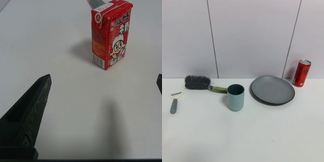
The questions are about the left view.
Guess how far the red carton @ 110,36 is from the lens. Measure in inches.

The red carton @ 110,36 sits about 8.5 inches away.

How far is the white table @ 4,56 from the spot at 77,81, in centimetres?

roughly 17.8 centimetres

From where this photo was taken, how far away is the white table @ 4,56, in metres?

Roughly 0.321 metres from the viewpoint.

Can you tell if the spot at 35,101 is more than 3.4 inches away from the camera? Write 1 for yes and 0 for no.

1

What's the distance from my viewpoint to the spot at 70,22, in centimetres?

Estimated at 37.6 centimetres.

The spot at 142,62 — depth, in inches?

Roughly 10.7 inches.

